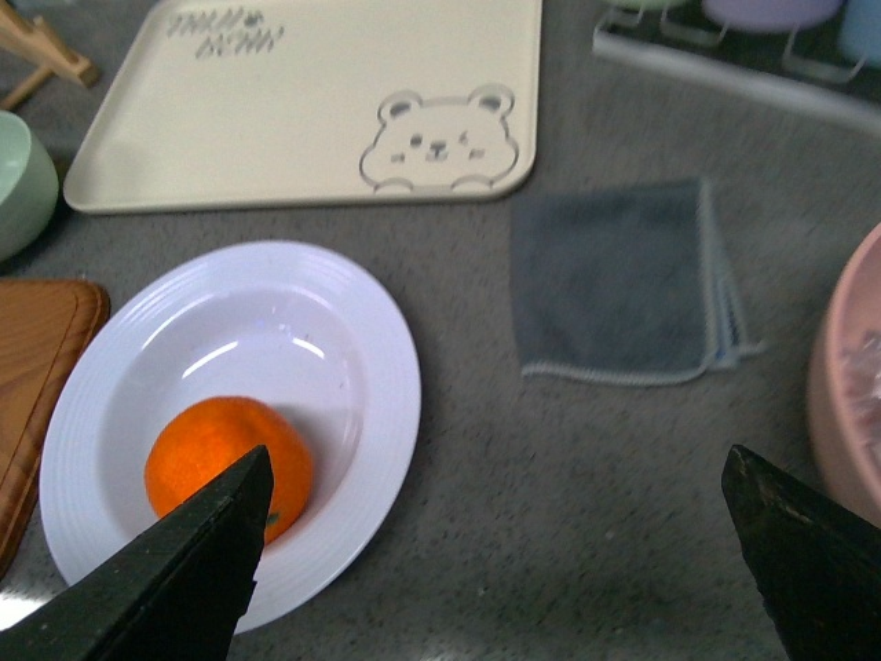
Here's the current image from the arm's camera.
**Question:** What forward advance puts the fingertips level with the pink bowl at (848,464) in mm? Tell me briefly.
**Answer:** Approximately 58 mm.

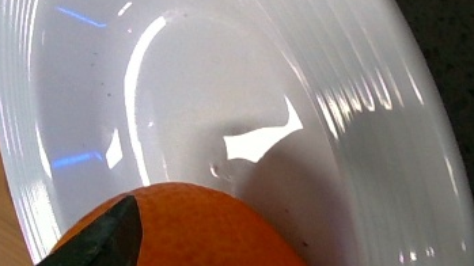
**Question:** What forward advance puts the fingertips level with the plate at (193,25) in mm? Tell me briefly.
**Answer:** Approximately 77 mm.

